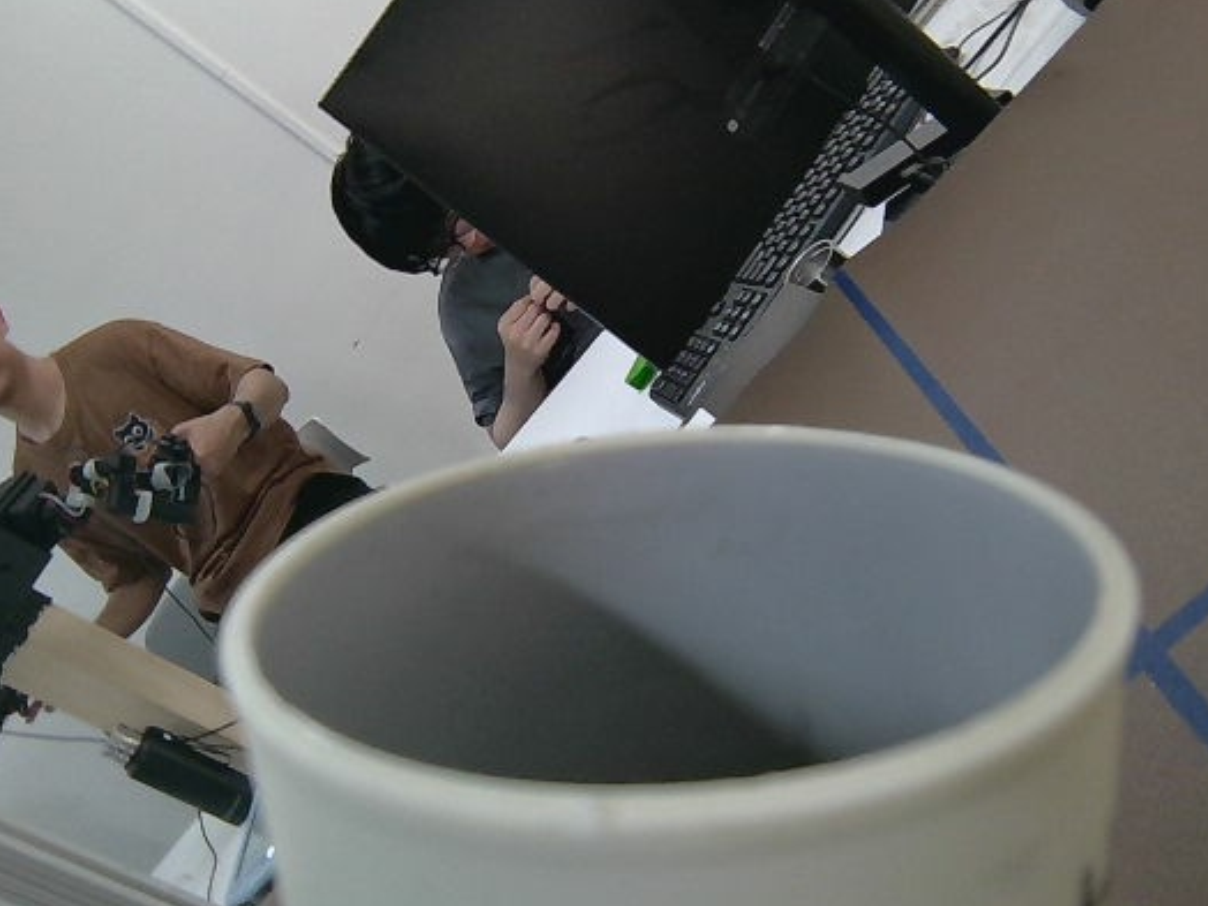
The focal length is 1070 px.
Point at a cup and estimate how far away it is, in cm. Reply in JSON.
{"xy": [727, 706], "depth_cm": 14.6}
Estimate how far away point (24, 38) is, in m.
2.269
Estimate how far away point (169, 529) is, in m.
1.999
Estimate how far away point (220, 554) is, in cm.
196.7
